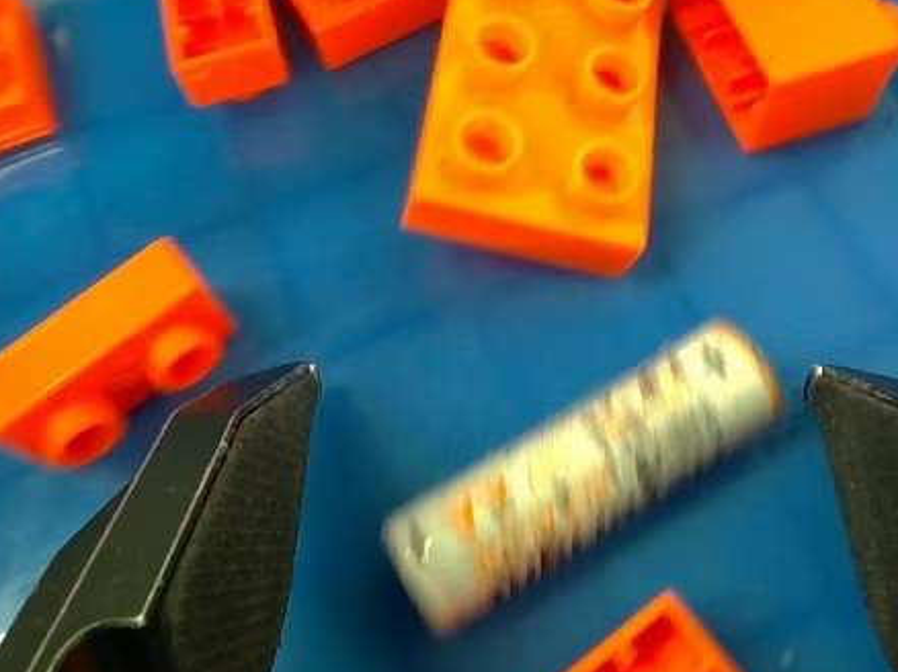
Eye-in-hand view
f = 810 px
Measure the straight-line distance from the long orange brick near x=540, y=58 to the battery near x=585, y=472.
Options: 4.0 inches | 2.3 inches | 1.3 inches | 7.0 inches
2.3 inches
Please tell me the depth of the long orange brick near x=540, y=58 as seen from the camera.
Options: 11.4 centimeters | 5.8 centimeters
11.4 centimeters
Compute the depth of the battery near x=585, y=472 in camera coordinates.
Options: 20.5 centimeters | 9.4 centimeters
9.4 centimeters
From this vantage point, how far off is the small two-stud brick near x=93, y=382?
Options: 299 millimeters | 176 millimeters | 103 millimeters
103 millimeters
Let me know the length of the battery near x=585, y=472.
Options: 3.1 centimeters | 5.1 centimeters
5.1 centimeters
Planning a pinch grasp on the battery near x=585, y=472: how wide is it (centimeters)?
1.4 centimeters.
